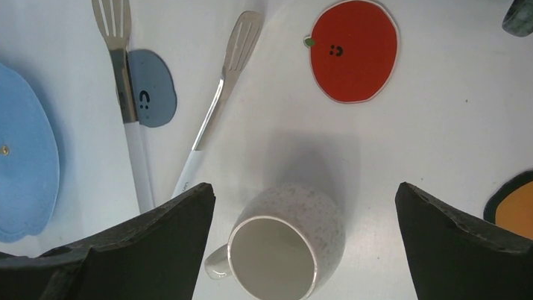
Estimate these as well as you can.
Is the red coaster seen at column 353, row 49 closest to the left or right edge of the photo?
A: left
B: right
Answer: B
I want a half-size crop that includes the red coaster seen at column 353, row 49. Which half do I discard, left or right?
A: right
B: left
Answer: B
